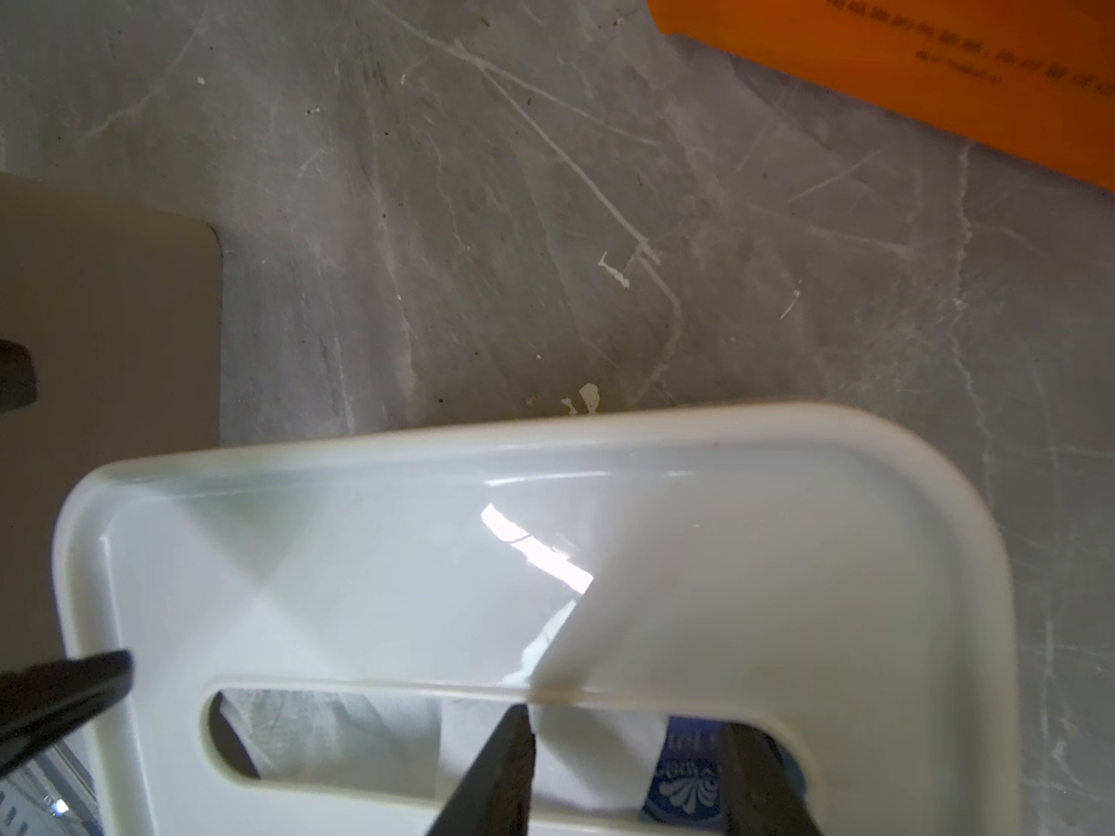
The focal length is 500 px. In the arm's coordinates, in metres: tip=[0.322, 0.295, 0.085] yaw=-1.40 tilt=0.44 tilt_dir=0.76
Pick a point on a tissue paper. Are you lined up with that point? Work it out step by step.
Tissue paper: at (590, 758)
Where the gripper would land: (626, 709)
Gap right in the image ~ -0.009 m
Gap up in the image ~ -0.014 m
Image right, in the arm's axes = (cos(yaw), sin(yaw)) = (cos(-1.40), sin(-1.40)) = (0.170, -0.985)
Image up, in the arm's axes = (-sin(yaw), cos(yaw)) = (0.985, 0.170)
Move = gap right * image right + gap up * image up = -0.009 * (0.170, -0.985) + (-0.014) * (0.985, 0.170) = (-0.015, 0.006) m
New position = tip + move = (0.322, 0.295) + (-0.015, 0.006) = (0.307, 0.301) m
Length of the move = sqrt((-0.015)**2 + 0.006**2) = 0.016 m
Lined up (within 0.02 m)? 0.016 < 0.02, so yes
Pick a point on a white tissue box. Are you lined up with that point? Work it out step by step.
White tissue box: at (428, 556)
Where the gripper would land: (626, 709)
Gap right in the image ~ -0.043 m
Gap up in the image ~ 0.028 m
Image right, in the arm's axes = (cos(yaw), sin(yaw)) = (cos(-1.40), sin(-1.40)) = (0.170, -0.985)
Image up, in the arm's axes = (-sin(yaw), cos(yaw)) = (0.985, 0.170)
Move = gap right * image right + gap up * image up = -0.043 * (0.170, -0.985) + 0.028 * (0.985, 0.170) = (0.020, 0.047) m
New position = tip + move = (0.322, 0.295) + (0.020, 0.047) = (0.342, 0.342) m
Length of the move = sqrt(0.020**2 + 0.047**2) = 0.051 m
Lined up (within 0.02 m)? 0.051 >= 0.02, so no
